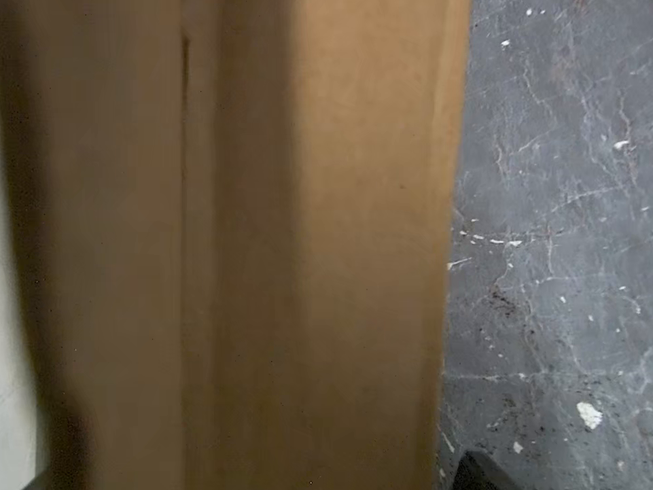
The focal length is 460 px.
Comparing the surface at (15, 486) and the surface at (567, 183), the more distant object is the surface at (15, 486).
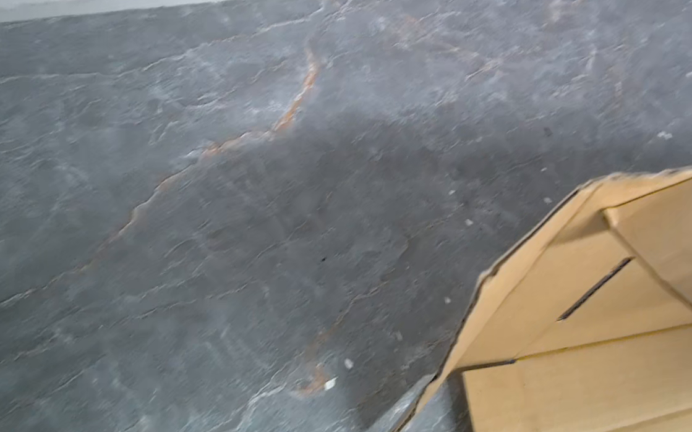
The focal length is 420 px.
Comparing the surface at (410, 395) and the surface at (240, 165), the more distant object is the surface at (240, 165).
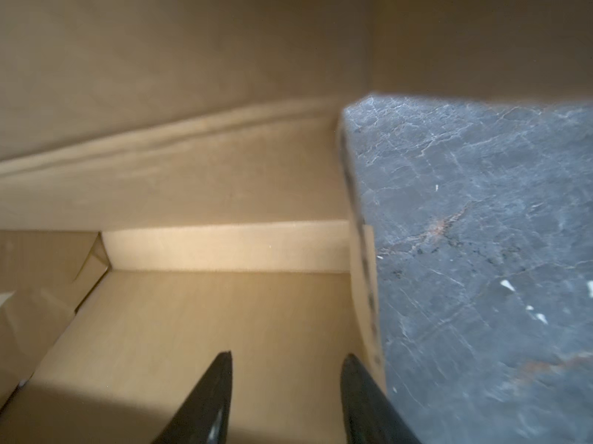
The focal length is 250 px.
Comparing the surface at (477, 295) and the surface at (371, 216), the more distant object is the surface at (371, 216).
